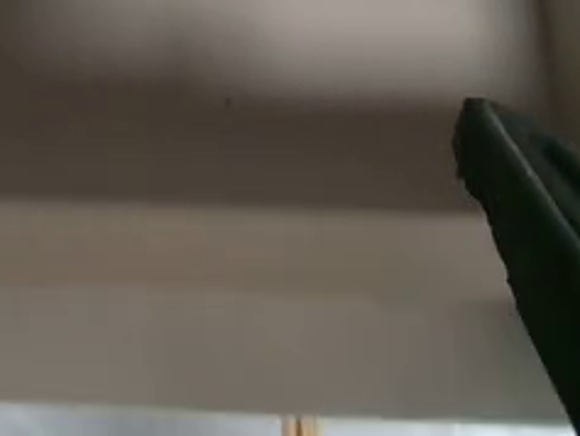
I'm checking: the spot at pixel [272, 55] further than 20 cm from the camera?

Yes

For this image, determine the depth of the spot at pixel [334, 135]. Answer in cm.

Its depth is about 29.0 cm.

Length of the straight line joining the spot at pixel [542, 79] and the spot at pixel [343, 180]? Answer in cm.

Roughly 8.2 cm in a straight line.

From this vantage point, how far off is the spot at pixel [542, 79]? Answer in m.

Somewhere near 0.309 m.

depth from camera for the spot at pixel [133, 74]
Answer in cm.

It's 27.7 cm away.

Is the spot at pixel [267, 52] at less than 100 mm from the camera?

No

